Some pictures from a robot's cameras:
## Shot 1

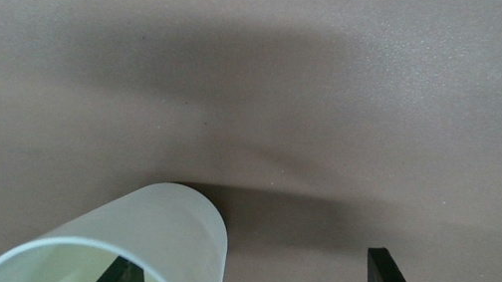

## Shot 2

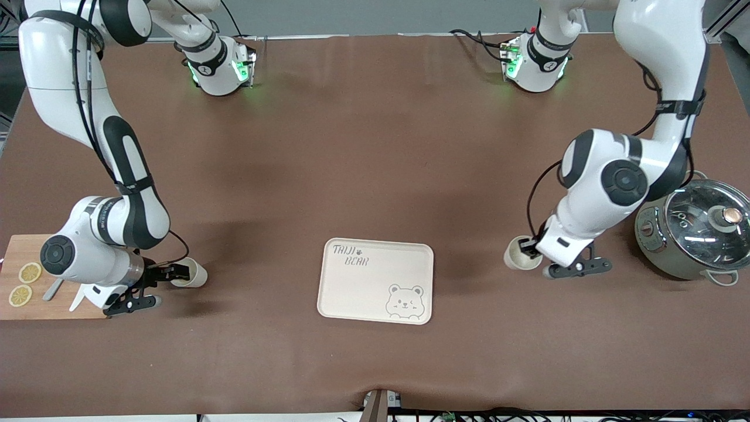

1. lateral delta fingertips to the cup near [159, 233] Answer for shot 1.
left: 2.9cm
